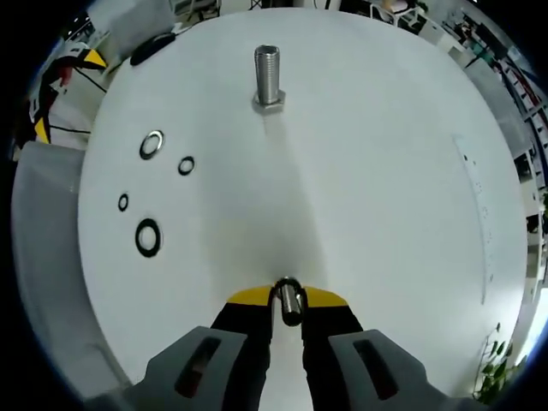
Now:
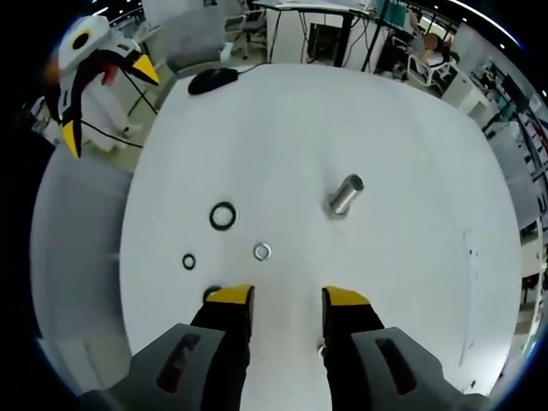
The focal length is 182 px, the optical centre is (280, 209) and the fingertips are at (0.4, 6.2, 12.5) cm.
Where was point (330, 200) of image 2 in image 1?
[258, 94]
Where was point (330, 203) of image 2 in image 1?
[258, 97]
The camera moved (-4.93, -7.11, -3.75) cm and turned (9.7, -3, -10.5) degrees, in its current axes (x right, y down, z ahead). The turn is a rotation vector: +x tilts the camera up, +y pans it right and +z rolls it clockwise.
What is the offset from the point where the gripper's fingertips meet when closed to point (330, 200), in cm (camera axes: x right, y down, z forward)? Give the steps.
Same point in image 1: (258, 94)
Lens distortion: too large to triangulate
Depth ≈ 19.4 cm
Right of the camera ≈ 5.5 cm
Down from the camera ≈ -1.0 cm
Offset = (right, down, depth) - fingertips = (5.5, -1.0, 19.4) - (0.4, 6.2, 12.5) = (5.1, -7.2, 6.9) cm
Between the fingers? no
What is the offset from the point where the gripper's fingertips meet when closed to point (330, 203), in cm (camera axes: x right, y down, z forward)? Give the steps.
Same point in image 1: (258, 97)
Lens distortion: too large to triangulate
Depth ≈ 19.5 cm
Right of the camera = (x - centre x) × depth / focal length = (330 - 280) × 19.5 / 182 = 5.4 cm
Down from the camera = (y - centre y) × depth / focal length = (203 - 209) × 19.5 / 182 = -0.6 cm
Offset = (right, down, depth) - fingertips = (5.4, -0.6, 19.5) - (0.4, 6.2, 12.5) = (5.0, -6.8, 7.0) cm
Between the fingers? no
